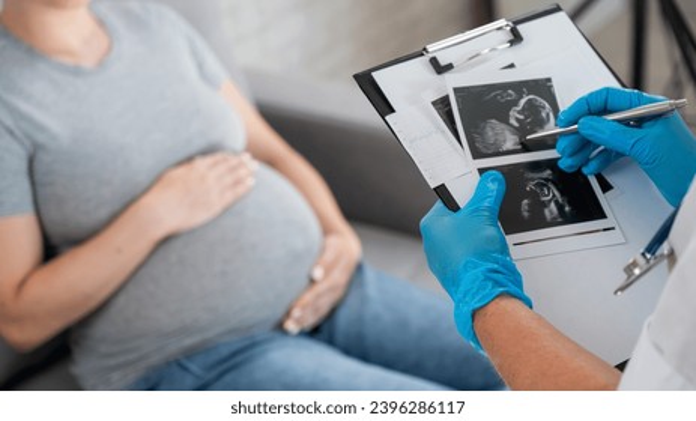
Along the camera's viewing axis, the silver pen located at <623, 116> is 1.3 m out.
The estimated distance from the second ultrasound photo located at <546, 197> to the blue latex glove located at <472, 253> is 0.1 m.
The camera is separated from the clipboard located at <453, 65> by 1.4 m.
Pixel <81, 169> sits 1.5 m from the camera.
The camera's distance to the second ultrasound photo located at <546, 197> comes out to 1.4 m.
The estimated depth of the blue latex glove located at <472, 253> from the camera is 1.3 m.
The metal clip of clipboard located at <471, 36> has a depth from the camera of 1.4 m.
